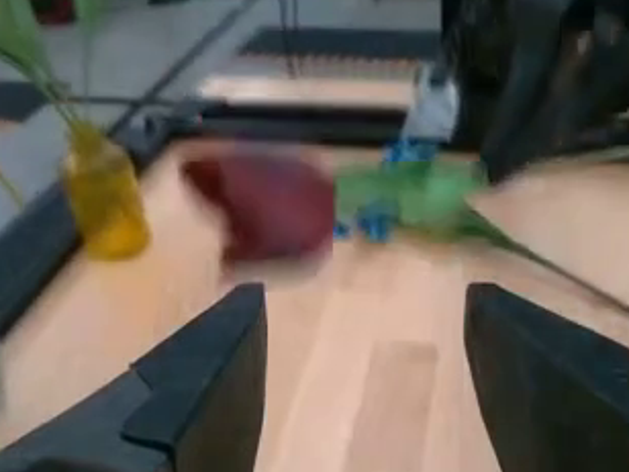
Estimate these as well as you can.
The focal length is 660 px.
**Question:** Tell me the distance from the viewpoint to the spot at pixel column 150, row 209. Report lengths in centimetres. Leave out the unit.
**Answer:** 68.8

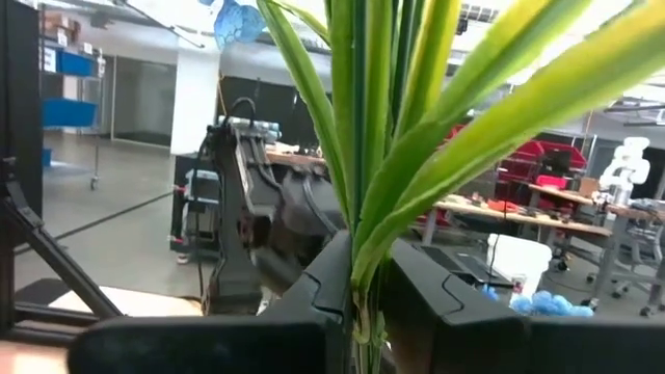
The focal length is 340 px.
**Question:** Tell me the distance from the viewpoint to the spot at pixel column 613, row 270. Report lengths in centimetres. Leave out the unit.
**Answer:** 309.8

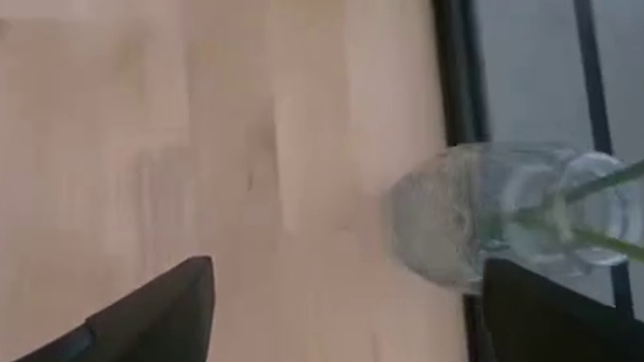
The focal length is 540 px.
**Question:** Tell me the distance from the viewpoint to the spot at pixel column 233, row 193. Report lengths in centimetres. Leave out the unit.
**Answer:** 28.3

